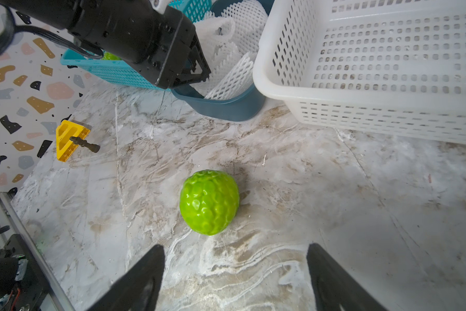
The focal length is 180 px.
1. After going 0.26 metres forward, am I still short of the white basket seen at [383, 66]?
nope
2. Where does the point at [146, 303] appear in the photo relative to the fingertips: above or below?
below
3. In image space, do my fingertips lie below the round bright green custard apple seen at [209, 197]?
yep
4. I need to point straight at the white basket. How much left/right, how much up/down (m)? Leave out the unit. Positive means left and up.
(-0.197, +0.081)
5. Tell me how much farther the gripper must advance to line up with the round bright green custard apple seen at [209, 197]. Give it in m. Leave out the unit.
0.088
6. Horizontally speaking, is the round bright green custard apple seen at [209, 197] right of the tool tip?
nope
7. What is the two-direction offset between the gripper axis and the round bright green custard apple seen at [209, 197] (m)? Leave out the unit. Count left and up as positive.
(+0.031, -0.038)
